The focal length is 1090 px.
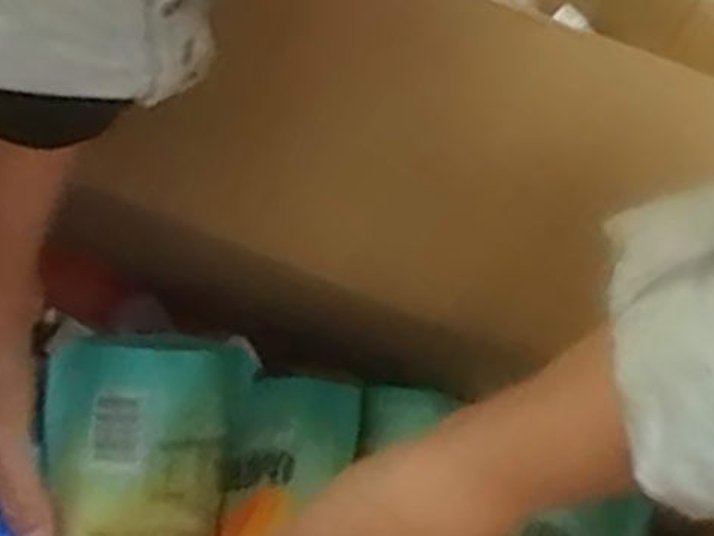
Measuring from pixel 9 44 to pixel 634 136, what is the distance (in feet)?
0.718

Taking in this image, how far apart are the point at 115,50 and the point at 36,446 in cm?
18.4

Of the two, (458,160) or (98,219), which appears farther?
(98,219)

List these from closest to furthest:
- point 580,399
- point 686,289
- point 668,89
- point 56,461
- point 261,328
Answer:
point 686,289 < point 580,399 < point 668,89 < point 56,461 < point 261,328

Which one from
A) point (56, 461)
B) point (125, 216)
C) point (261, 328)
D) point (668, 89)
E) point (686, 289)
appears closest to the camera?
point (686, 289)

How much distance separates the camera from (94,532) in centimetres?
45.8

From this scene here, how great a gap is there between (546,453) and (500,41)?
6.50 inches

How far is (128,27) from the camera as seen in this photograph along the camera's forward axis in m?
0.351

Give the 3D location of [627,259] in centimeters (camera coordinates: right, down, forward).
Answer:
(7.6, -0.2, 30.9)

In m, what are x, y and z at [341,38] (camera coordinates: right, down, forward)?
(-0.006, -0.087, 0.421)

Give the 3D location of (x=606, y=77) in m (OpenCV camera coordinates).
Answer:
(0.091, -0.069, 0.407)

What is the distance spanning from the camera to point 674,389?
0.293 metres

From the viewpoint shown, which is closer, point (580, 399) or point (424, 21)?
point (580, 399)

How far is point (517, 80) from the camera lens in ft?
1.366

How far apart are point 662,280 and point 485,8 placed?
0.522ft

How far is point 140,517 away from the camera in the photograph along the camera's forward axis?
464mm

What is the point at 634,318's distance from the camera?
0.983 ft

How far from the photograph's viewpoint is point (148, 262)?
0.530m

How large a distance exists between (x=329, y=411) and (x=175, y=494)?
0.254 feet

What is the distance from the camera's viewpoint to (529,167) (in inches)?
16.49

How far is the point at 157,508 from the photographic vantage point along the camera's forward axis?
466 mm

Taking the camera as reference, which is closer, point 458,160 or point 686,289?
point 686,289

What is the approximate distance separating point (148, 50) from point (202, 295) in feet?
0.666
